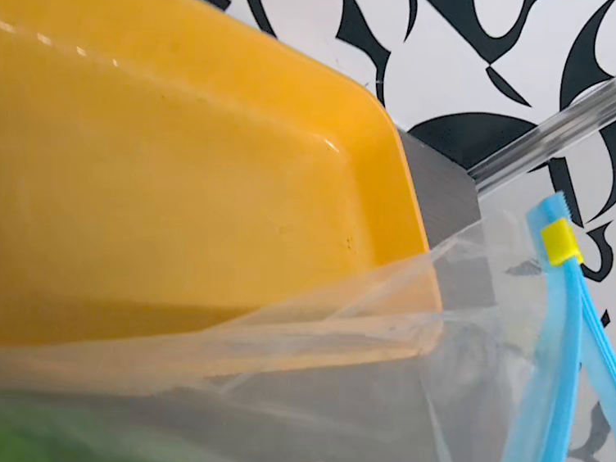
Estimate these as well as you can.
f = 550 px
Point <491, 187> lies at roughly 80.7 centimetres from the camera.
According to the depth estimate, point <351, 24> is 59.7 centimetres from the camera.
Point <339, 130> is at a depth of 55.3 centimetres.
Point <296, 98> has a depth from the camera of 51.5 centimetres.
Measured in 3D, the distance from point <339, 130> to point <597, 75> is 36.6 centimetres.
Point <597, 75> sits 66.0 centimetres from the camera.
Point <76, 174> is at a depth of 39.7 centimetres.
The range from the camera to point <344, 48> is 62.2 centimetres.
